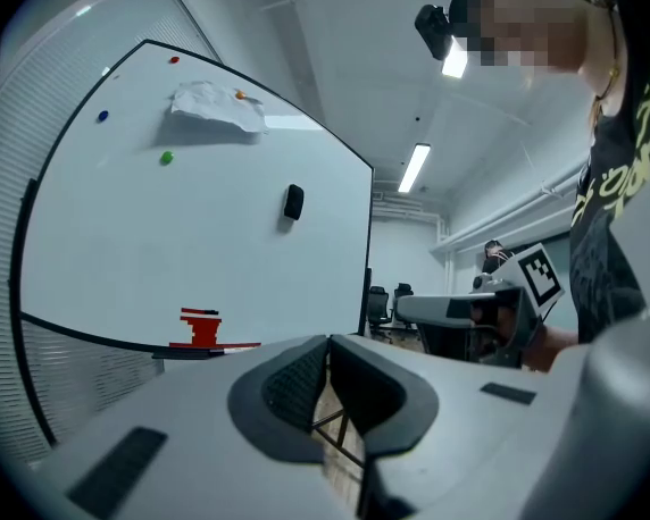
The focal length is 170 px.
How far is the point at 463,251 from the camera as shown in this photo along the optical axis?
312.3 cm

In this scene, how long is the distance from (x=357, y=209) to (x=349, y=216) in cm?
7.6

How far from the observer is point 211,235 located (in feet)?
1.266

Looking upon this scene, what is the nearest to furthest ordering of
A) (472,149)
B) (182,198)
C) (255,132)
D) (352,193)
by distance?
(182,198), (255,132), (352,193), (472,149)

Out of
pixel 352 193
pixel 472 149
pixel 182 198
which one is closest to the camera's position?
pixel 182 198

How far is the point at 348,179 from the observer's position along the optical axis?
2.422ft

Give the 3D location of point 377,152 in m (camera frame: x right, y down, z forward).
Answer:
(0.981, -1.985, 2.768)

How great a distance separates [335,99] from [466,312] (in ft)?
9.502

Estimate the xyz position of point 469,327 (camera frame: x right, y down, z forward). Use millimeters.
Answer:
(137, 65, 129)

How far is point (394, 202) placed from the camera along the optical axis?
146.48 inches

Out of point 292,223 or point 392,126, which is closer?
point 292,223

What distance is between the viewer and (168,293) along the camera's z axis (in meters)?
0.316

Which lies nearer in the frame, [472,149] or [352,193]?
[352,193]

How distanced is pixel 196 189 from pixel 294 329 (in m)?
0.504

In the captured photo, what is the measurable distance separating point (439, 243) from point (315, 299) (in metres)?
3.764

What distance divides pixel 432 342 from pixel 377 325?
343.2 centimetres

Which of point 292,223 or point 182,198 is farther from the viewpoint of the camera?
point 292,223

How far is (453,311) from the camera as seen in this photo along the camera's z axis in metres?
0.133

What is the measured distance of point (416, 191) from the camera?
11.245ft

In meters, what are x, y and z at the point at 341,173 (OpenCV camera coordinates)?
(0.074, -0.388, 0.708)

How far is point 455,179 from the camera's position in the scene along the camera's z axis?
281.7 cm

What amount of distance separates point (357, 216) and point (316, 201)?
0.242 m

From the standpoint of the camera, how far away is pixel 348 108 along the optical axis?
6.521 ft
